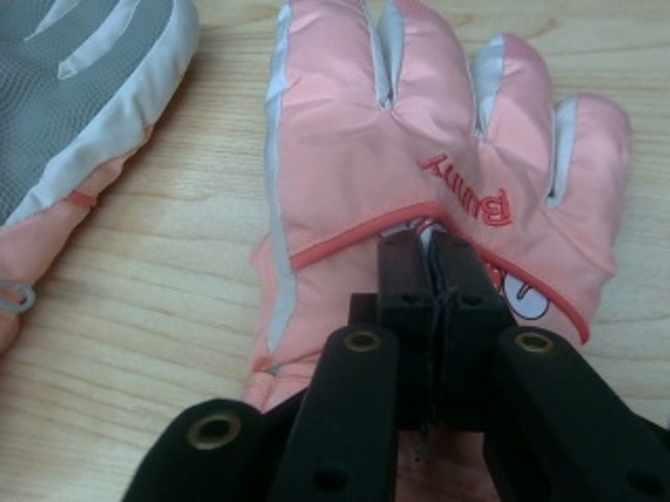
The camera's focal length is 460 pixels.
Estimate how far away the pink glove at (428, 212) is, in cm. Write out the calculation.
Real size ≈ 8.7 cm
Endpoints: (271, 199), (615, 228)
Size in the image = √((615 − 271)² + (228 − 199)²) = 345 px
Depth = focal length × real size ÷ size in the image = 460 × 8.7 ÷ 345 = 11.6 cm
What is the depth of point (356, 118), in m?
0.115
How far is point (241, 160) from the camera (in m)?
0.168
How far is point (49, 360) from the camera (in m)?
0.144
